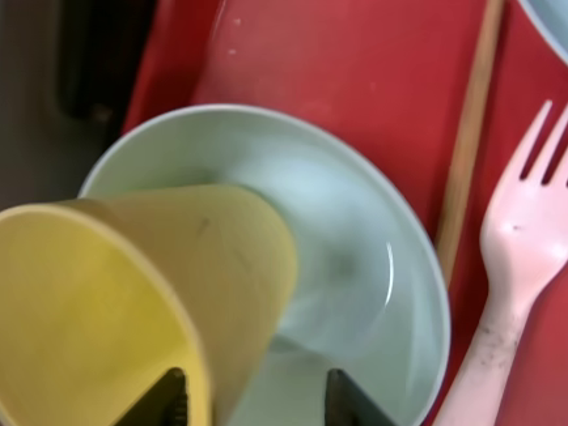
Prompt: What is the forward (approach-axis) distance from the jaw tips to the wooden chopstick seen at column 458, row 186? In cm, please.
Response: 5.5 cm or so.

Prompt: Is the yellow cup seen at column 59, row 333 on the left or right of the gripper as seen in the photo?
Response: The answer is left.

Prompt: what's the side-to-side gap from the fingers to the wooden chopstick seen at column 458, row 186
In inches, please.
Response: 2.5 in to the right, more or less.

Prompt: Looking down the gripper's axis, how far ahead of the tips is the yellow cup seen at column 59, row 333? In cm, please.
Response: Around 1.9 cm forward.

